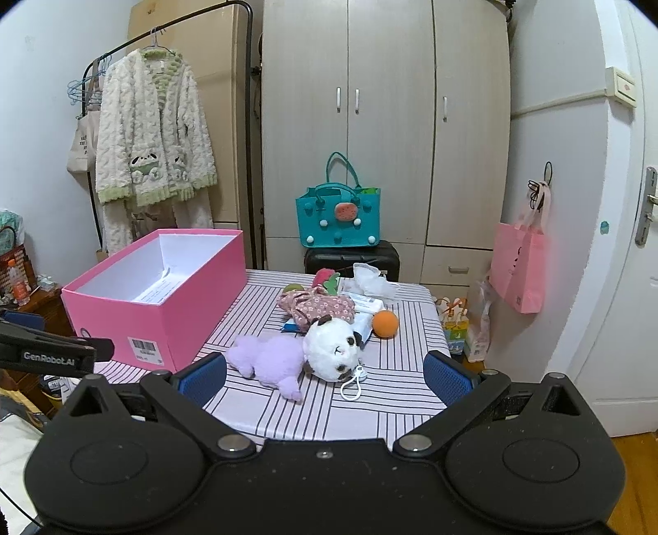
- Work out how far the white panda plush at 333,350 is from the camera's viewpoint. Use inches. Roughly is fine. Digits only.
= 13
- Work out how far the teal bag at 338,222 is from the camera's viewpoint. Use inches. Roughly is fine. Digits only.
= 43
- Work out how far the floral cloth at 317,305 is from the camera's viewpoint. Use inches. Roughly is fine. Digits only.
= 16
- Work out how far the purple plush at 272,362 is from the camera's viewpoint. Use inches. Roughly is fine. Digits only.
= 14
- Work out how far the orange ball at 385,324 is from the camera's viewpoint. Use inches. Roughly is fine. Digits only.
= 17
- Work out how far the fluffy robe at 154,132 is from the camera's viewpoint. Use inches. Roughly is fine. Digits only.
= 36
